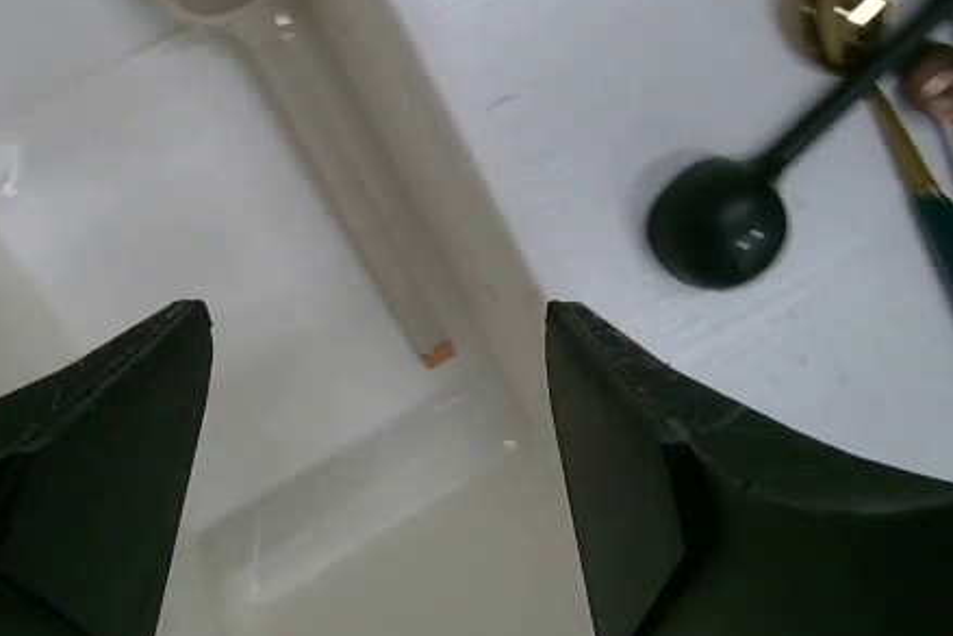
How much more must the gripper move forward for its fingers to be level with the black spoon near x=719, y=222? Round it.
The axial distance from the jaws to the black spoon near x=719, y=222 is 10 cm.
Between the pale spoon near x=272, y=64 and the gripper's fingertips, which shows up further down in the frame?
The gripper's fingertips are further down in the frame.
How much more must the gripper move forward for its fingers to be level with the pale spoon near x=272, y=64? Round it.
The axial distance from the jaws to the pale spoon near x=272, y=64 is 13 cm.
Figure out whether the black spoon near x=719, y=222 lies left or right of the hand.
The black spoon near x=719, y=222 lies to the gripper's right.
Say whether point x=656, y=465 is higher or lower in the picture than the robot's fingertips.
Point x=656, y=465 is lower in the picture.
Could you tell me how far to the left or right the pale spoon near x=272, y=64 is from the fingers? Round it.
The lateral offset of the pale spoon near x=272, y=64 from the gripper fingertips is 4 cm to the left.
